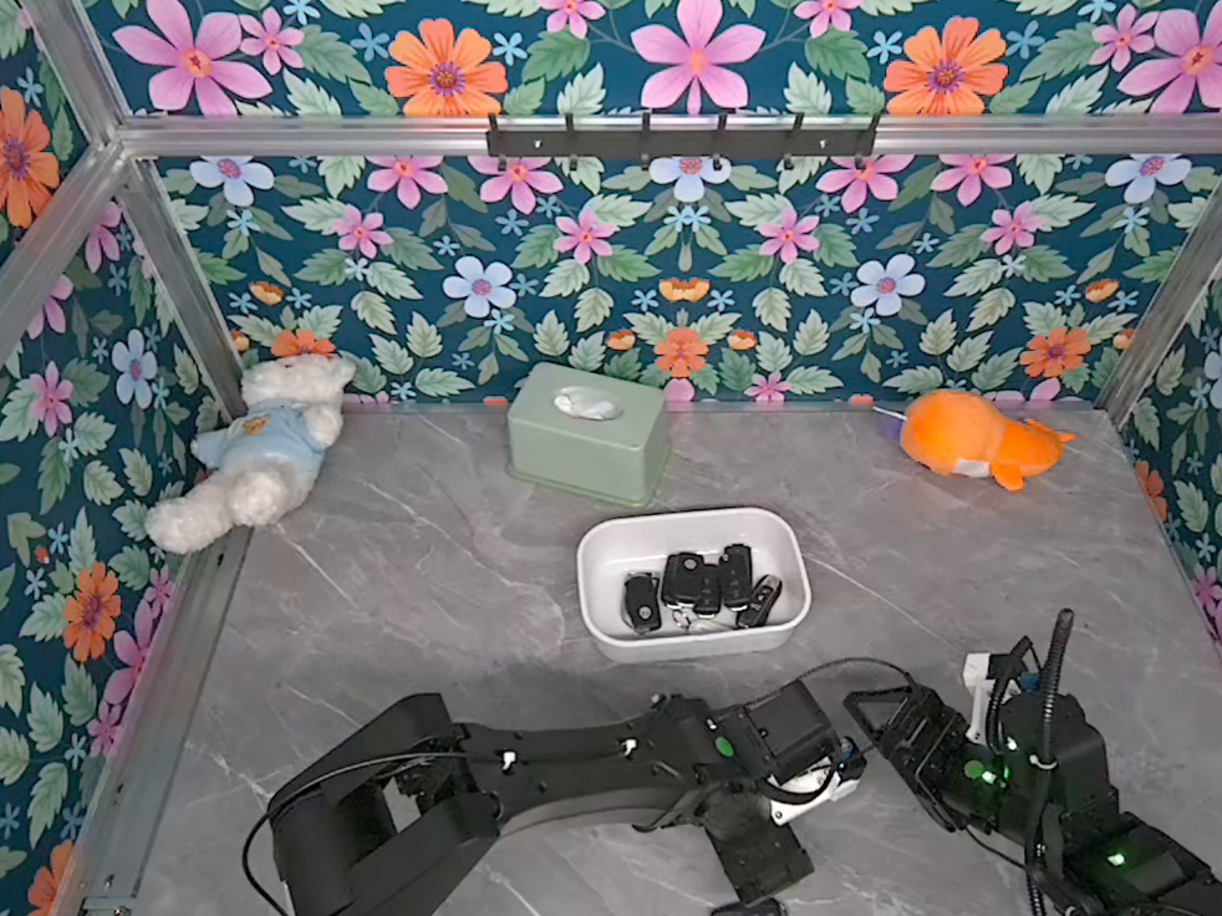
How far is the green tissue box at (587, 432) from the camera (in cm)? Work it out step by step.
Actual size ≈ 19.4 cm
Opposite edges: (507, 424), (667, 440)
Apparent size = √((667 − 507)² + (440 − 424)²) = 161 px
Focal length ≈ 910 px
Distance = focal length × actual size / apparent size = 910 × 19.4 / 161 = 109.7 cm
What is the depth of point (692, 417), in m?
1.223
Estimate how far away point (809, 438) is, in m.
1.200
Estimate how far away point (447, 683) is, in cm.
97.2
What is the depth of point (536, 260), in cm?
109.3
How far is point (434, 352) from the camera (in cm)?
119.4
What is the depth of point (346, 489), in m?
1.143
